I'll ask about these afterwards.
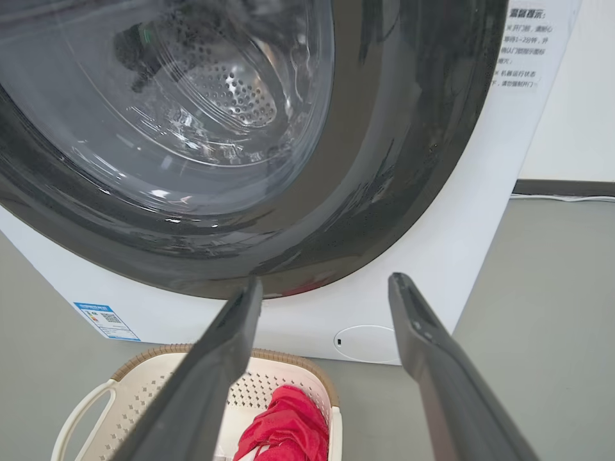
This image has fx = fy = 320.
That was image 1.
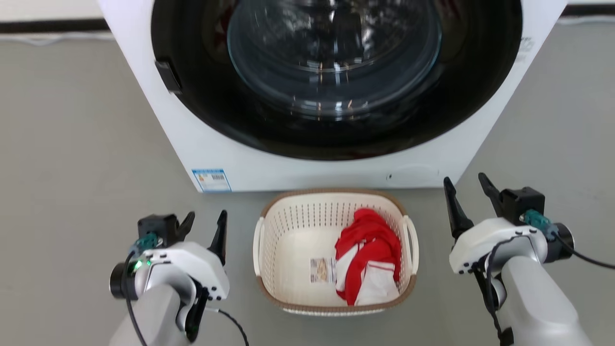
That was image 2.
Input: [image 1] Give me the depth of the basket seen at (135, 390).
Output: approx. 41.8cm
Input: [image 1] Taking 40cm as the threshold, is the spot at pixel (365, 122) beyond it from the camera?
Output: nope
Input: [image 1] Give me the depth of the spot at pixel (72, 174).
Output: approx. 31.4cm
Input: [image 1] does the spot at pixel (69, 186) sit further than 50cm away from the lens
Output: nope
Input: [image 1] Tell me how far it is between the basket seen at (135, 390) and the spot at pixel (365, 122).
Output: approx. 44.6cm
